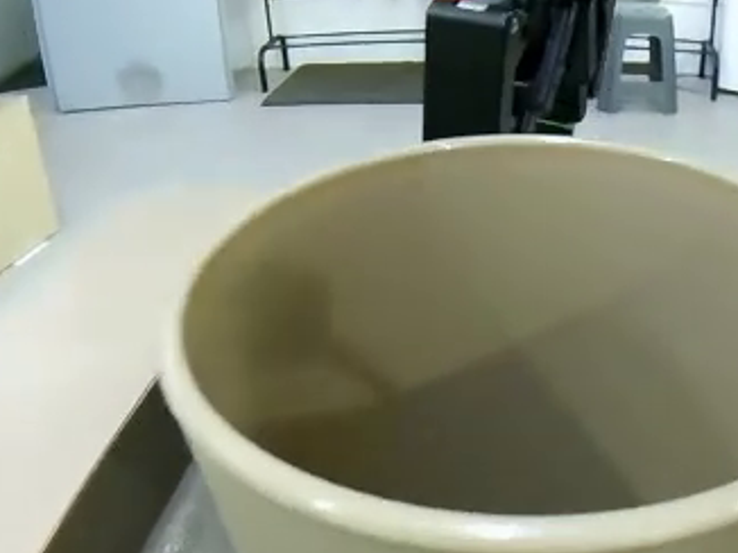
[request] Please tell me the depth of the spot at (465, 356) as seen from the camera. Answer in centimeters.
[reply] 12.6 centimeters
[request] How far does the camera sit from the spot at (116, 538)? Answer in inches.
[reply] 10.8 inches
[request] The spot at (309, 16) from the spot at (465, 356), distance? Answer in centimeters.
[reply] 410.0 centimeters
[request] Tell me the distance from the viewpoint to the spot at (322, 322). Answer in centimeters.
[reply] 11.4 centimeters
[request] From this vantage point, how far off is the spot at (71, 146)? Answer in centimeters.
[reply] 360.0 centimeters
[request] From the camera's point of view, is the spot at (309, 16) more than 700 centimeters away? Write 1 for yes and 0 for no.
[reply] 0
